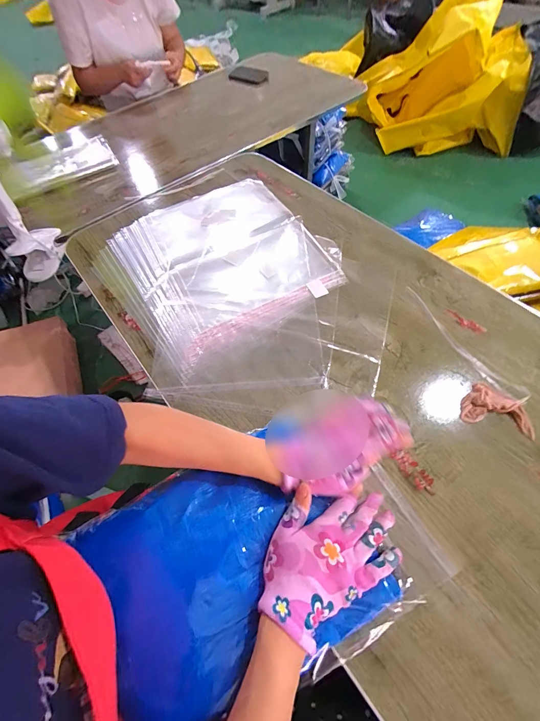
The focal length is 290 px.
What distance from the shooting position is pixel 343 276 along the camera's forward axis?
0.59 m

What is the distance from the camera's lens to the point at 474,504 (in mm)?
375

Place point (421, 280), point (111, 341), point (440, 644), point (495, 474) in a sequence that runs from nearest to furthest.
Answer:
point (440, 644) < point (495, 474) < point (421, 280) < point (111, 341)

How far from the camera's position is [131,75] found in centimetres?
110.8

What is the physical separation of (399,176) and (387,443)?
5.437 ft

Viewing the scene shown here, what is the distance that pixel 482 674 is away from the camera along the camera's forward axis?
29.9 centimetres

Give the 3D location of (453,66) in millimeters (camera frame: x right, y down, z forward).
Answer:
(906, -1448, 1439)

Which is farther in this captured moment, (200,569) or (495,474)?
(495,474)

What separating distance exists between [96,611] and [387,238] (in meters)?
0.75

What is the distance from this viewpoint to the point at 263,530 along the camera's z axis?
333mm

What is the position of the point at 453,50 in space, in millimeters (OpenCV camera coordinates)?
(861, -1448, 1367)

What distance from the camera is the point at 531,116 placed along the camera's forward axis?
141.2 cm

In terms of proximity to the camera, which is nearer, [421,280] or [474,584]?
[474,584]

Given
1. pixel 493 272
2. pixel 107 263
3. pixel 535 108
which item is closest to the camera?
pixel 107 263

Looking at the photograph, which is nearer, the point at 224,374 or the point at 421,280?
the point at 224,374

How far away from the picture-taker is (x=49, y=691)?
0.19m

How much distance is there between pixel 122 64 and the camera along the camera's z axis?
42.25 inches

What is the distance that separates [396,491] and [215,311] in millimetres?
418

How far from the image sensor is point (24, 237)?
67.6cm

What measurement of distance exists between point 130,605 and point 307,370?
1.199ft

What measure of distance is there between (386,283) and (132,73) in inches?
51.91

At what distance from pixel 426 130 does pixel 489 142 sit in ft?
1.28

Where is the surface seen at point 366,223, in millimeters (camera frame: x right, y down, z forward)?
(224, -319, 679)
